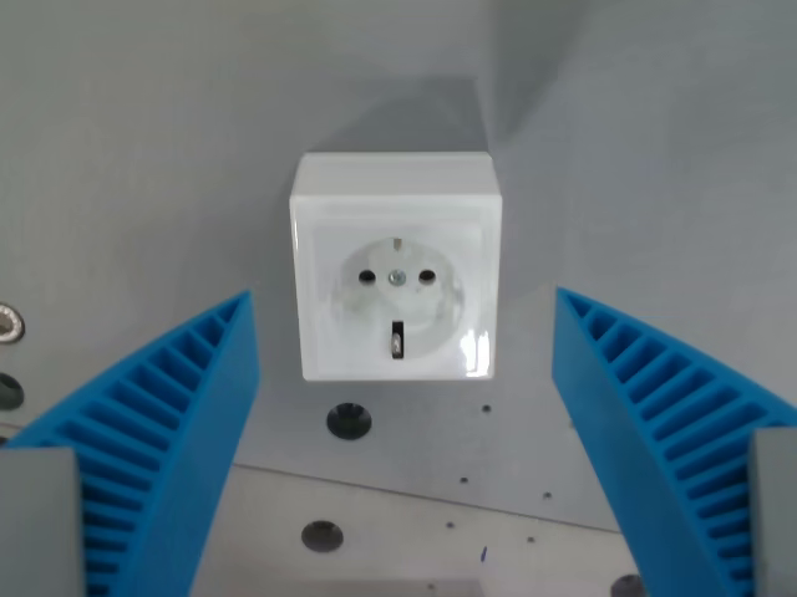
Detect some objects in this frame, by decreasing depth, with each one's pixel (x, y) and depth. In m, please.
1. metal screw: [11, 323], 0.283 m
2. metal screw: [397, 277], 0.239 m
3. white power socket: [396, 255], 0.230 m

